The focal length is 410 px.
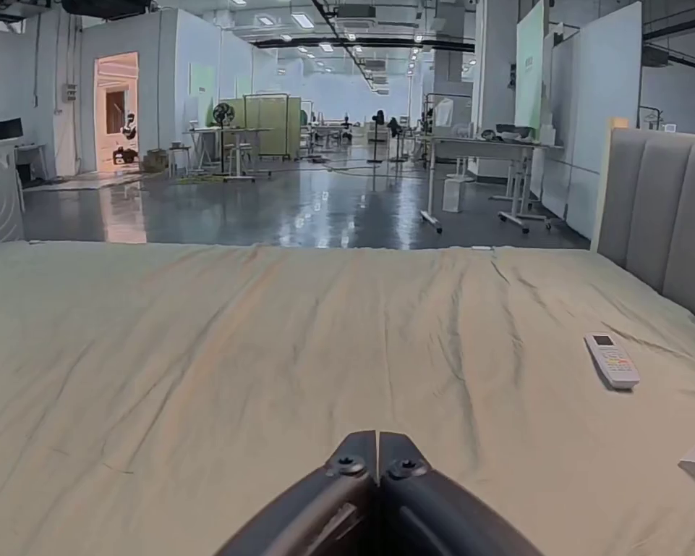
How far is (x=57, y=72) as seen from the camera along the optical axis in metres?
5.587

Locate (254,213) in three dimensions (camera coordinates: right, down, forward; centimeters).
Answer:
(-88.3, -60.0, 381.3)

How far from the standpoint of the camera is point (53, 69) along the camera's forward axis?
545.7 cm

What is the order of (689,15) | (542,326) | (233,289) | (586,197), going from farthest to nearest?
(689,15) > (586,197) > (233,289) > (542,326)

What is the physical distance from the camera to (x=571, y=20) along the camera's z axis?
551.4 cm

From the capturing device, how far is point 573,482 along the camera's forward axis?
0.330 metres

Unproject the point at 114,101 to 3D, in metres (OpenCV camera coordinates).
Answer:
(-4.467, -3.245, 6.542)

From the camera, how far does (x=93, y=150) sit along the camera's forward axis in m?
6.522

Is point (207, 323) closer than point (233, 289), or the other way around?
point (207, 323)

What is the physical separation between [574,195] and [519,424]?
3.304 m

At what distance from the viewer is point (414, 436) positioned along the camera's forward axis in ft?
1.355

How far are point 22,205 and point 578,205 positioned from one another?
432.1cm

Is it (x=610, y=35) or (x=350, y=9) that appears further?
(x=350, y=9)

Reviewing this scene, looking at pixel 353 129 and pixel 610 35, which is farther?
pixel 353 129

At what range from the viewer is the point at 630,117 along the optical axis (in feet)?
6.837

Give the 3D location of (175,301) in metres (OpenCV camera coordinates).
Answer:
(-0.320, 0.045, 0.723)

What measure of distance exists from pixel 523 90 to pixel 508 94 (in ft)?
5.396

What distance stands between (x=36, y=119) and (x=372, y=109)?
6.185 metres

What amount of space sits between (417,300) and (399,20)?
25.032 ft

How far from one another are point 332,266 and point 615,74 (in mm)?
2673

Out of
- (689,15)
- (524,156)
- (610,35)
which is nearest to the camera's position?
(610,35)

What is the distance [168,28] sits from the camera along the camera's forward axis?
5863 mm

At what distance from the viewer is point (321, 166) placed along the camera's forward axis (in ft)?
21.301
